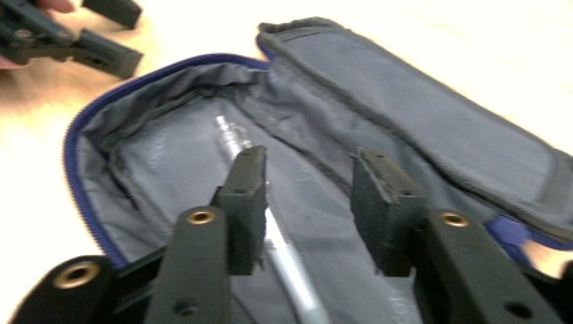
- Next: depth of the point at (75, 69) minus depth of the point at (46, 257). Don't use digits.
- Seven centimetres
- Which one is closer to the lens, the point at (341, 29) or the point at (208, 89), in this image?
- The point at (208, 89)
- Is the distance from the camera to the point at (350, 186) smaller than the distance from the camera to the point at (222, 111)? Answer yes or no.
- Yes
- what is distance of the point at (139, 34) to the camera
Don't use digits.
- Twenty-five centimetres
